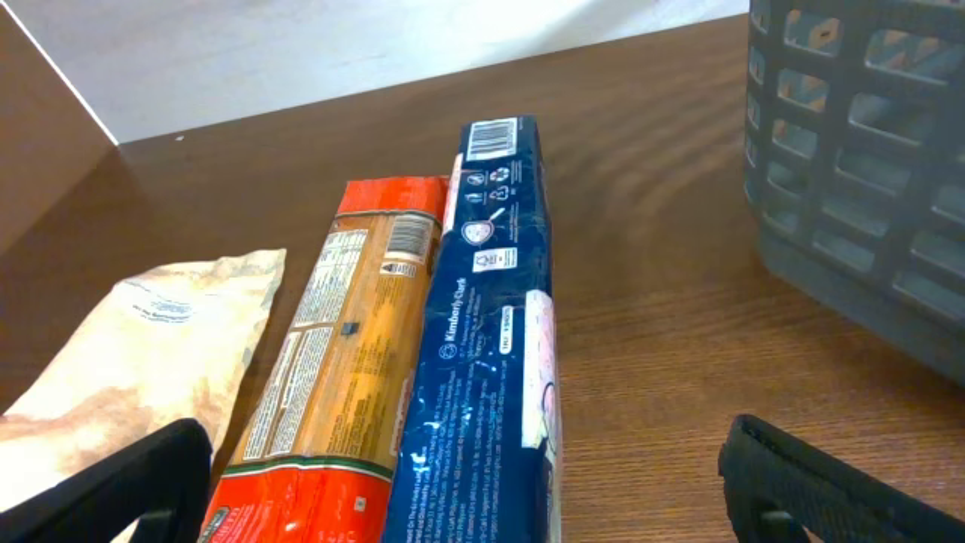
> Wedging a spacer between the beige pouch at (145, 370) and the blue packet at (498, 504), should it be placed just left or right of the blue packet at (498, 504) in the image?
left
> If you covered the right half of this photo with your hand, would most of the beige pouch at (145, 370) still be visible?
yes
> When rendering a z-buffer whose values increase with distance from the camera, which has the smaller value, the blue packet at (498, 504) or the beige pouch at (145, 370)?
the blue packet
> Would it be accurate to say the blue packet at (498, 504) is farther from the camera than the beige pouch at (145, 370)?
no
